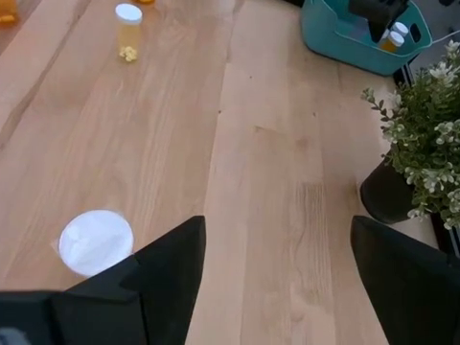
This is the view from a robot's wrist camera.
Input: Exercise: find the lateral displacement from the fingertips to the white cap near (126, 15). In centimeters, please. Count left as positive.
Output: 13.8
Input: Could you estimate how far the white cap near (126, 15) is from the camera? In centimeters, please.
Output: 32.3
Input: Would the jaws have to travel up or down in the wrist-cam image to be aimed directly at the white cap near (126, 15)?
Output: up
